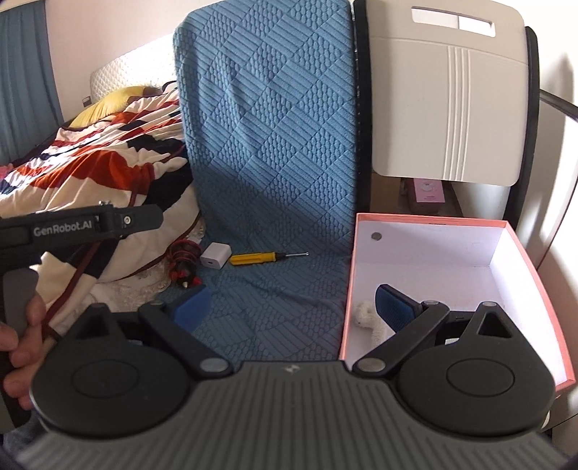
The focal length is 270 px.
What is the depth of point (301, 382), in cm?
5.1
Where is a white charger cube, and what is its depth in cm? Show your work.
Position in the image: (217, 253)
Endpoints: (207, 267), (224, 244)
Apparent size = sqrt((224 - 207)^2 + (267 - 244)^2) = 29 px
True size: about 6.3 cm
Depth = focal length * true size / apparent size = 270 * 6.3 / 29 = 58.7 cm
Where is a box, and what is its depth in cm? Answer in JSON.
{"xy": [462, 263], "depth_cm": 46.7}
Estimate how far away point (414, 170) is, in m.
0.427
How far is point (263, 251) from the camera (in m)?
0.580
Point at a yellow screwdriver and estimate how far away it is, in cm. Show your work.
Position in the image: (253, 258)
Endpoints: (229, 261), (308, 253)
Apparent size = sqrt((308 - 229)^2 + (261 - 253)^2) = 79 px
True size: about 16.7 cm
Depth = focal length * true size / apparent size = 270 * 16.7 / 79 = 57.1 cm
